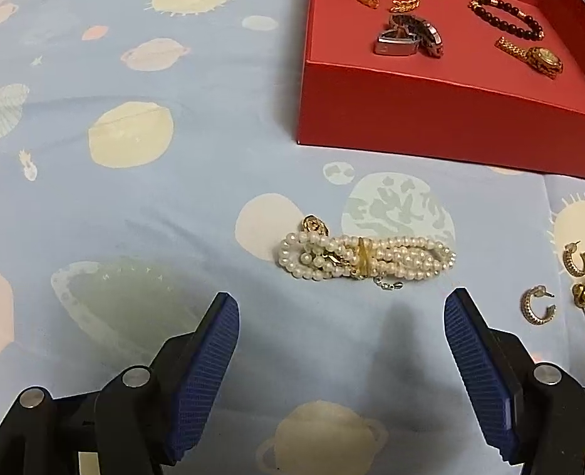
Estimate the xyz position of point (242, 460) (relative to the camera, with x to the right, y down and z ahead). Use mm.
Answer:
(-19, 76, 116)

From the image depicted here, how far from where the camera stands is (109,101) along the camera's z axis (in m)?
0.18

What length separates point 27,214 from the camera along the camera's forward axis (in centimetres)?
15.1

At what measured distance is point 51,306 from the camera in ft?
0.44

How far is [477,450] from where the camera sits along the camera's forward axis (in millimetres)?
120

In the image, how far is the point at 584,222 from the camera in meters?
0.17

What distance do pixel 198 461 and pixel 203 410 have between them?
4.6 cm

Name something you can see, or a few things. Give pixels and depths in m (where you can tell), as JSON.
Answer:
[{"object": "pearl bracelet", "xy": [365, 259]}, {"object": "gold watch", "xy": [536, 56], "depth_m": 0.222}, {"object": "dark beaded bracelet", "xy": [506, 15]}, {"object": "red box", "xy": [473, 120], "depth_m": 0.154}, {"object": "patterned tablecloth", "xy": [104, 183], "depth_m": 0.162}]

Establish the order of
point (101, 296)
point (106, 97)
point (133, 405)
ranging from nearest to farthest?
point (133, 405)
point (101, 296)
point (106, 97)

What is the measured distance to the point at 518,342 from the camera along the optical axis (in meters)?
0.08

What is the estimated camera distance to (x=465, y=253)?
159 mm

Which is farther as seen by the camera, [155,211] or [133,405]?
[155,211]

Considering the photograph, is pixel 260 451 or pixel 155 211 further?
pixel 155 211

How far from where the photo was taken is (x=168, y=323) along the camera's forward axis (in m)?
0.14

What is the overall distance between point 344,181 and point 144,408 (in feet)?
0.42

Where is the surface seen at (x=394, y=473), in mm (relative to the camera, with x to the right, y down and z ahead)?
(33, 85, 116)

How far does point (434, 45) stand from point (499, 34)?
97mm

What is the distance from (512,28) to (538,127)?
6.60 inches
